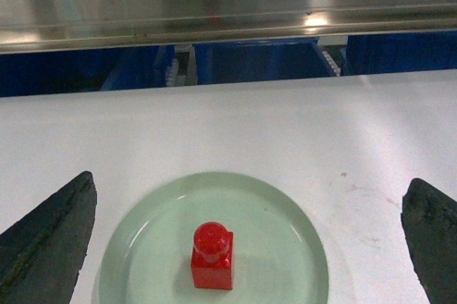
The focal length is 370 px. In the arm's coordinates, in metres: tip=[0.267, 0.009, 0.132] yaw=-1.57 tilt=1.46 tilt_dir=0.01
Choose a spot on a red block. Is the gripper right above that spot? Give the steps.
Red block: pixel (211, 255)
Where the gripper would land: below the image
Gap right in the image ≈ -0.023 m
Gap up in the image ≈ 0.083 m
Image right, in the arm's axes = (cos(yaw), sin(yaw)) = (cos(-1.57), sin(-1.57)) = (0.001, -1.000)
Image up, in the arm's axes = (-sin(yaw), cos(yaw)) = (1.000, 0.001)
Move = gap right * image right + gap up * image up = -0.023 * (0.001, -1.000) + 0.083 * (1.000, 0.001) = (0.083, 0.023) m
Target = tip + move = (0.267, 0.009) + (0.083, 0.023) = (0.350, 0.032) m
Distance to move = sqrt(0.083^2 + 0.023^2) = 0.086 m
Lined up (within 0.02 m)? 0.086 >= 0.02, so no
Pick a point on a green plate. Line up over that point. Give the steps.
Green plate: pixel (283, 242)
Where the gripper would land: below the image
Gap right in the image ≈ 0.036 m
Gap up in the image ≈ 0.121 m
Image right, in the arm's axes = (cos(yaw), sin(yaw)) = (cos(-1.57), sin(-1.57)) = (0.001, -1.000)
Image up, in the arm's axes = (-sin(yaw), cos(yaw)) = (1.000, 0.001)
Move = gap right * image right + gap up * image up = 0.036 * (0.001, -1.000) + 0.121 * (1.000, 0.001) = (0.121, -0.036) m
Target = tip + move = (0.267, 0.009) + (0.121, -0.036) = (0.388, -0.027) m
Distance to move = sqrt(0.121^2 + (-0.036)^2) = 0.126 m
Already lined up (within 0.02 m)? 0.126 >= 0.02, so no
